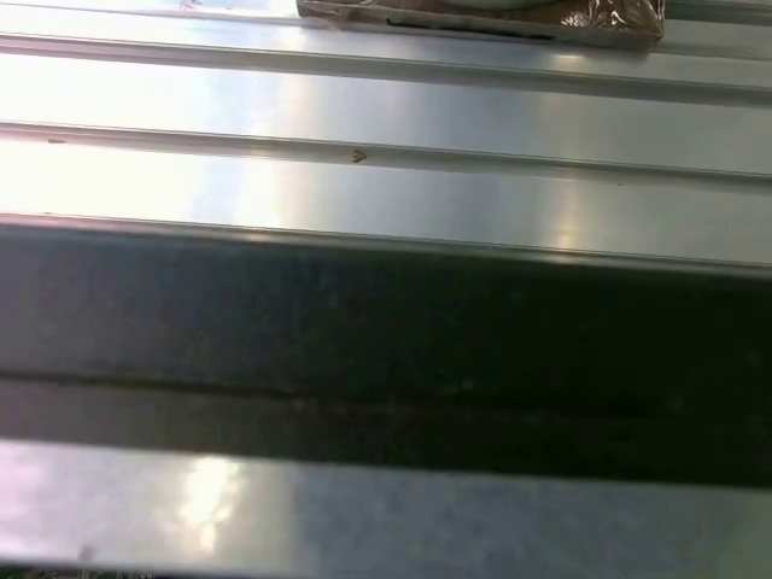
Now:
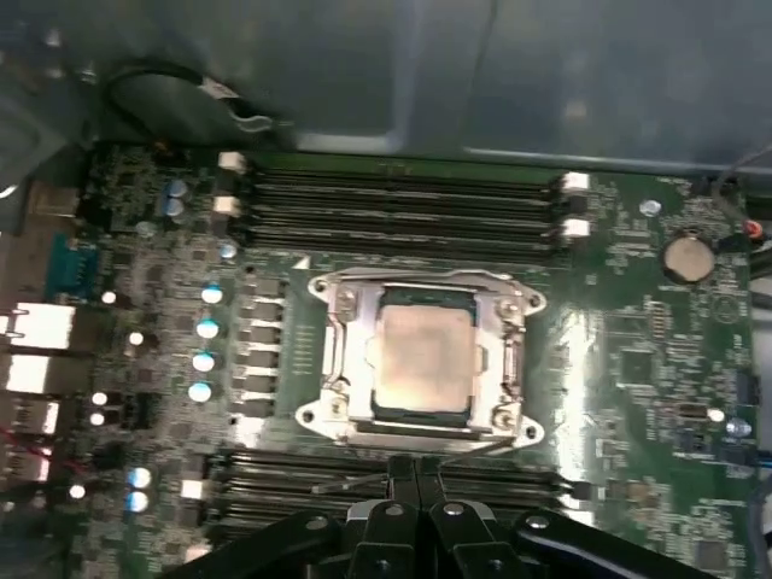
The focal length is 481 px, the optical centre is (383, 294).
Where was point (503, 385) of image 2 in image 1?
out of view
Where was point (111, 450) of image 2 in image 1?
out of view
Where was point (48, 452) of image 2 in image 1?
out of view
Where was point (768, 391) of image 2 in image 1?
out of view
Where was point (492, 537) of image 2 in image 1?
on the gripper
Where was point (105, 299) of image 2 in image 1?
out of view
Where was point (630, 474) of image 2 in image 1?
out of view
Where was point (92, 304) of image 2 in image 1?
out of view
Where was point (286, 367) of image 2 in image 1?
out of view
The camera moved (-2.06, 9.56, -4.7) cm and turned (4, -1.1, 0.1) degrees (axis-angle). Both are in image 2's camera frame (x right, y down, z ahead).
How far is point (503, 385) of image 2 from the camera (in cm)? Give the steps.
Match in image 1: out of view, so can't triangulate
Estimated depth: about 19.8 cm
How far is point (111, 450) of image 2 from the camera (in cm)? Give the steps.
Match in image 1: out of view, so can't triangulate
Estimated depth: about 19.3 cm
